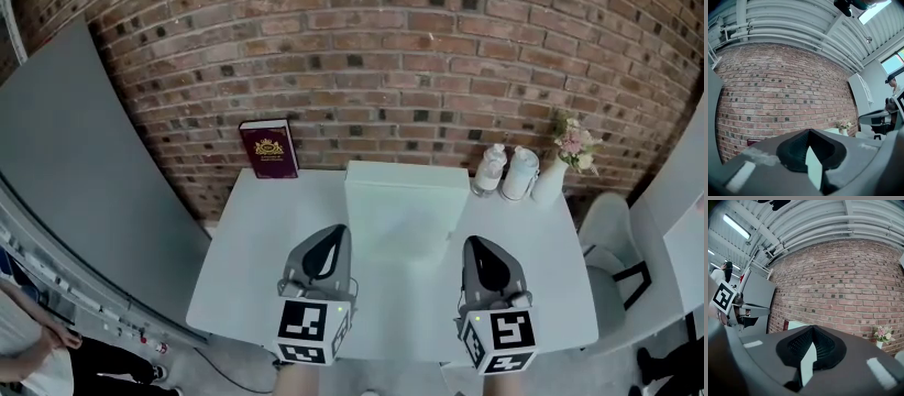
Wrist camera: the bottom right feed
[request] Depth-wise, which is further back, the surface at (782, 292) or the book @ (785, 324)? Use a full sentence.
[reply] Out of the surface at (782, 292) and the book @ (785, 324), the one further from the camera is the surface at (782, 292).
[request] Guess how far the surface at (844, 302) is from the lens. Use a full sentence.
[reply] The surface at (844, 302) has a depth from the camera of 47.3 centimeters.
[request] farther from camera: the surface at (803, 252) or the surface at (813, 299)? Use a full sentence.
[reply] From the camera's viewpoint, the farther of the surface at (803, 252) and the surface at (813, 299) is the surface at (803, 252).
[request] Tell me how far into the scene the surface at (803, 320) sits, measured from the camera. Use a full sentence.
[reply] Along the camera's viewing axis, the surface at (803, 320) is 64.2 centimeters out.
